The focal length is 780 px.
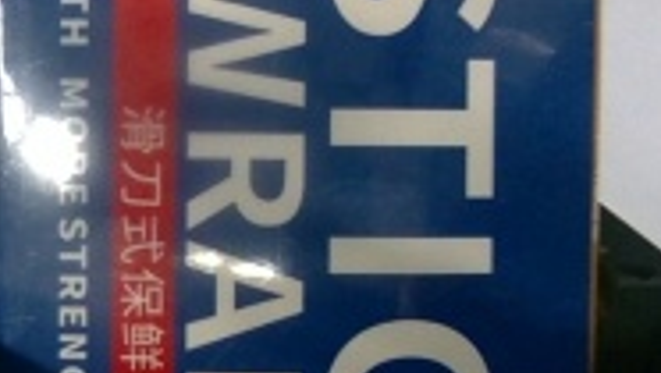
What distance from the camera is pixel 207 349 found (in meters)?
0.062

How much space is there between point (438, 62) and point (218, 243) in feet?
0.074

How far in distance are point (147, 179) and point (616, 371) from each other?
49mm

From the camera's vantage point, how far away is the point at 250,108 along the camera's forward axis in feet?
0.198

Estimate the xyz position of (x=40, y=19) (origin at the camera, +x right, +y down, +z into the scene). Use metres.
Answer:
(-0.024, -0.014, 0.060)

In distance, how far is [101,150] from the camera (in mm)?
60

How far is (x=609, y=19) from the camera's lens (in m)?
0.351

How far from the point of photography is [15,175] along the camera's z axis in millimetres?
60

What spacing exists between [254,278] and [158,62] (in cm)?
1.9

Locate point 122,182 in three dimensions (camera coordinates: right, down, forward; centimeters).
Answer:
(-1.7, 0.0, 6.0)

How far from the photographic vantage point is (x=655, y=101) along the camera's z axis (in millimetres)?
342

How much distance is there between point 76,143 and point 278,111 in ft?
0.054

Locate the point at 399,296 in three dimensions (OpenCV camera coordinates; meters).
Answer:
(0.005, 0.009, 0.064)

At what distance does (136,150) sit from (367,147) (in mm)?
18

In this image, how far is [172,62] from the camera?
0.060m

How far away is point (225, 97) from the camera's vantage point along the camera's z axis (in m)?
0.060

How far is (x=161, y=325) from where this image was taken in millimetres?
61
